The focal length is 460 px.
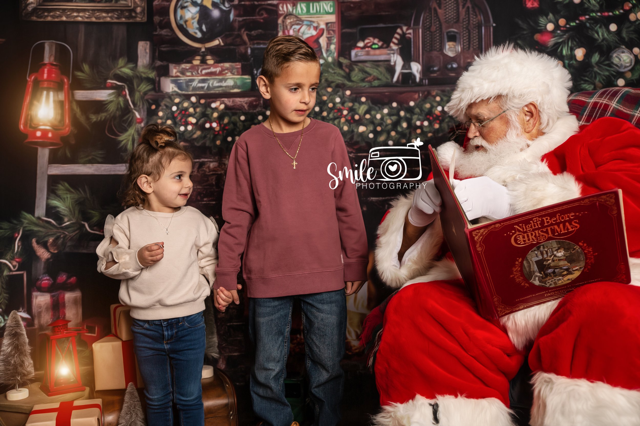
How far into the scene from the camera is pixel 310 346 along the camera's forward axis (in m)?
1.95

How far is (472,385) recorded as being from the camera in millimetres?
1332

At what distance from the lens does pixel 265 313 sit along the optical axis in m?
1.89

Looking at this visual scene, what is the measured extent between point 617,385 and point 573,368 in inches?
3.8

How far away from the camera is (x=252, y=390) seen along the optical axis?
6.33 ft

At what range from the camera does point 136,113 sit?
2477 millimetres

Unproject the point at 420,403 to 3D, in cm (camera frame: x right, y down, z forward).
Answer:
(30, 56, 136)

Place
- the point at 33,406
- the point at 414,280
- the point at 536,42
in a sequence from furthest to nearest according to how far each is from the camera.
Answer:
the point at 536,42, the point at 33,406, the point at 414,280

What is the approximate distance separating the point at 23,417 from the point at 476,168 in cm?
223

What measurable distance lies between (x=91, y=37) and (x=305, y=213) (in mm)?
1645

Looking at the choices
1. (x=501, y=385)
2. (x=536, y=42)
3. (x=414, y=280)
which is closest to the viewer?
(x=501, y=385)

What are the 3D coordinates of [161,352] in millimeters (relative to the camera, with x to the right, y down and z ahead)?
(-649, 574, 1884)

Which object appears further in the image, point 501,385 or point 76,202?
point 76,202

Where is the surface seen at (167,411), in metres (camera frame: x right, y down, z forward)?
(-0.63, 0.82, 1.89)

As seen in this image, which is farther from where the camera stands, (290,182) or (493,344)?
(290,182)

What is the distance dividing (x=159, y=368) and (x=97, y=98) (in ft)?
4.94

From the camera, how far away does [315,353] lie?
1.94 m

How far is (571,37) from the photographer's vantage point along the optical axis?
2400mm

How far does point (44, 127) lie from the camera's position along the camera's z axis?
2.45 meters

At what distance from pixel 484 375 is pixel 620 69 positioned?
6.32 feet

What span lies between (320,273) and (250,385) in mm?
568

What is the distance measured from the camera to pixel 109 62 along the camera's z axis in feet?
8.17

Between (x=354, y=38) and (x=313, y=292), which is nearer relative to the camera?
(x=313, y=292)
